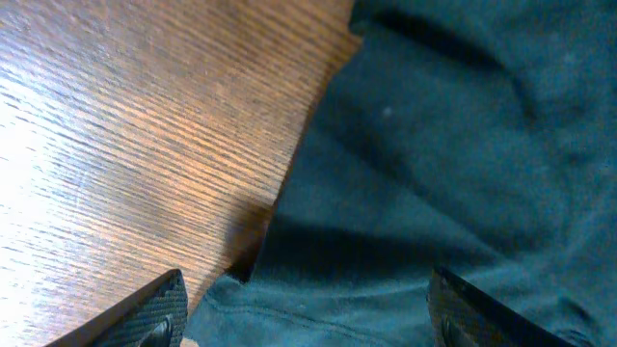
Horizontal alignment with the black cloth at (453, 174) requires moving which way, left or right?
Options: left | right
right
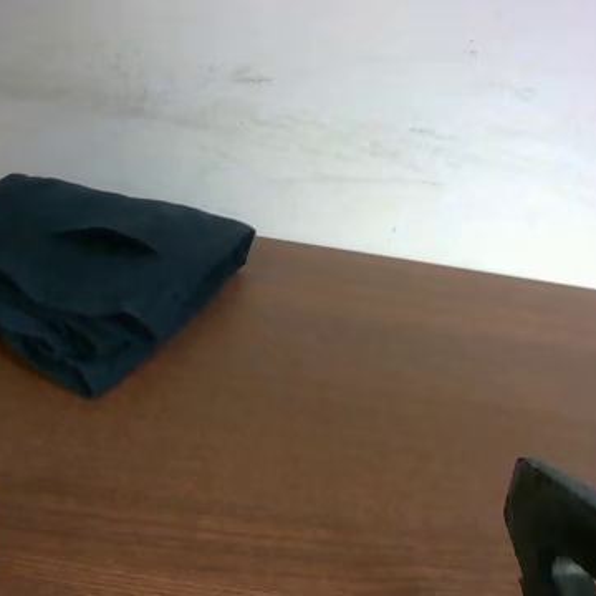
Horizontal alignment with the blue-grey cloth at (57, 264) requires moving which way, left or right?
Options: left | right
left
